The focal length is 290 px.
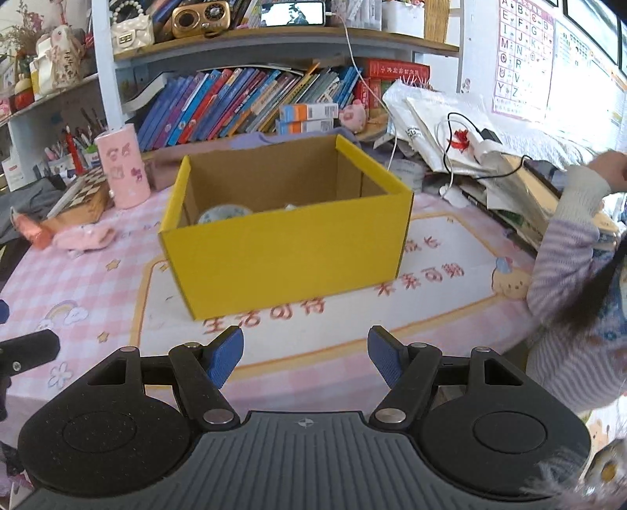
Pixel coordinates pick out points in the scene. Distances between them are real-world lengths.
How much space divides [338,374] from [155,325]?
200mm

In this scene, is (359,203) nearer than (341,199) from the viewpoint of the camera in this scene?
Yes

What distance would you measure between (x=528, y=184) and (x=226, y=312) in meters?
0.474

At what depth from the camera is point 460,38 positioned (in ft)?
1.779

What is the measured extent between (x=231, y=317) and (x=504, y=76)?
4.676ft

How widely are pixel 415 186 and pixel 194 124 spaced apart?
556 millimetres

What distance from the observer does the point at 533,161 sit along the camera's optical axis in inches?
15.80

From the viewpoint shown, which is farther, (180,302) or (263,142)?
(263,142)

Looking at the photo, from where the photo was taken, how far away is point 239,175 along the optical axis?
1.355ft

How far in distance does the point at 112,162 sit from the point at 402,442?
1.920 feet

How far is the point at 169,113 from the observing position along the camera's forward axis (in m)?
0.627

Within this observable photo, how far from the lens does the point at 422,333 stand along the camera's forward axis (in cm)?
27.7

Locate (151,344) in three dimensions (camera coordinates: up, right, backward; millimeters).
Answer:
(-86, -159, -269)

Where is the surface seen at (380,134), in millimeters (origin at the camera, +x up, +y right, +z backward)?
(306, 183, -644)

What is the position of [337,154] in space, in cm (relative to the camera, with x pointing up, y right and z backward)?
(16.5, 5.1, -42.8)

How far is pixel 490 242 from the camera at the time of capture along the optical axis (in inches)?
15.63

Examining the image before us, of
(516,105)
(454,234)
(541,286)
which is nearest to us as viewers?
(541,286)

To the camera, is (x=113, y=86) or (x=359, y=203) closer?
(x=359, y=203)

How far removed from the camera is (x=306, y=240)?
0.861 ft

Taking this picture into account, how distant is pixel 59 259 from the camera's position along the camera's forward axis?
38.4 cm

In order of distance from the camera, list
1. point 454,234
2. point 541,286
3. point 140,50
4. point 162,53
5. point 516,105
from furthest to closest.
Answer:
point 516,105 → point 162,53 → point 140,50 → point 454,234 → point 541,286

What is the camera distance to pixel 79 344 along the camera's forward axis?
258 millimetres

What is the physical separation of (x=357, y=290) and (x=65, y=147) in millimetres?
943
